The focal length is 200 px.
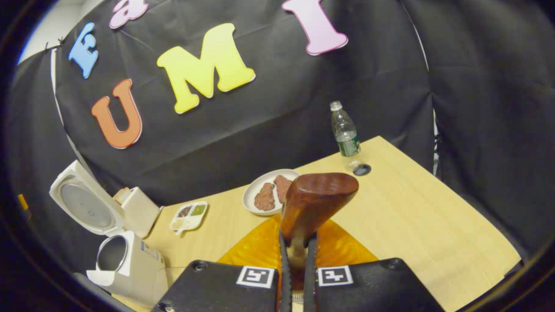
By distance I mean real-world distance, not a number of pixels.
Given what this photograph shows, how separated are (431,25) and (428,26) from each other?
0.02m

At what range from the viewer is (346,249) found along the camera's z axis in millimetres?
92

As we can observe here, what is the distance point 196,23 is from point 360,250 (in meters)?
0.91

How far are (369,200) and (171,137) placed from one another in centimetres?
76.4

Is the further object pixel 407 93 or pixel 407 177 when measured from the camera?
pixel 407 93

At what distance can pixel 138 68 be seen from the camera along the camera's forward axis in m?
0.61

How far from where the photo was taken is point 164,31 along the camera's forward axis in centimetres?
57.0

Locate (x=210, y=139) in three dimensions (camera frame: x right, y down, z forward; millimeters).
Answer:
(-271, -69, 752)

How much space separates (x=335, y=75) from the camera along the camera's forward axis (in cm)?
66.0

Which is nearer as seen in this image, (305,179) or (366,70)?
(305,179)

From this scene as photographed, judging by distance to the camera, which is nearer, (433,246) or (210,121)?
(433,246)

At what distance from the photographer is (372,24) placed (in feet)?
1.84

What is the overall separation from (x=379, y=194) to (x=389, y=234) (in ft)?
0.42

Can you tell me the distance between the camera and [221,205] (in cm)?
65.1

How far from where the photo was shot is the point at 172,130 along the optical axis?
2.406 ft

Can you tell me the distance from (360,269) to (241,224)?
0.51 metres

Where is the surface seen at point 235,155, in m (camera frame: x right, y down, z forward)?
(-0.168, -0.001, 0.776)

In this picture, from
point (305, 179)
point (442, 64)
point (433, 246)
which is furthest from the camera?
point (442, 64)

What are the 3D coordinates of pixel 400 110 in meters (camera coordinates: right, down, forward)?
(0.538, -0.214, 0.719)

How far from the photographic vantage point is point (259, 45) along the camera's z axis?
0.62 m

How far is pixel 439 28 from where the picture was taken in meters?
0.40

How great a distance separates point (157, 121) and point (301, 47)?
0.68 m

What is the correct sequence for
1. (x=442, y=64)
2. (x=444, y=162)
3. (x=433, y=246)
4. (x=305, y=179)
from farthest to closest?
(x=444, y=162) → (x=442, y=64) → (x=433, y=246) → (x=305, y=179)
